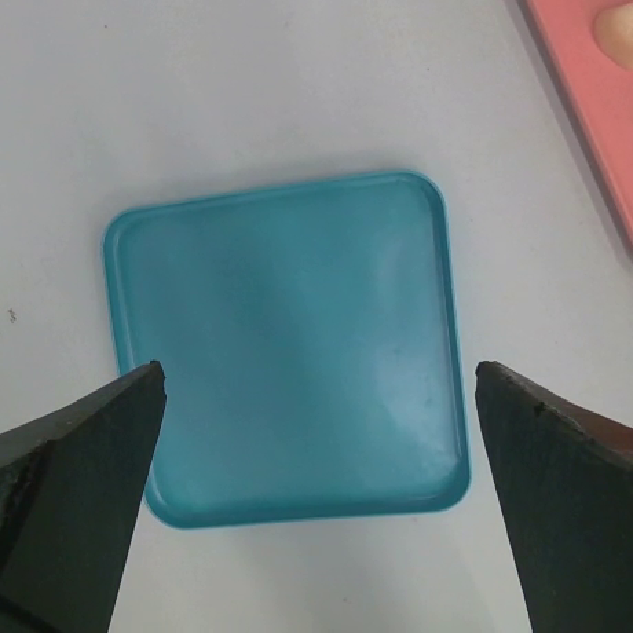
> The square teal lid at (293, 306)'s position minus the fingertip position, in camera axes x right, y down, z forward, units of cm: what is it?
[-1.5, -1.8, 15.0]
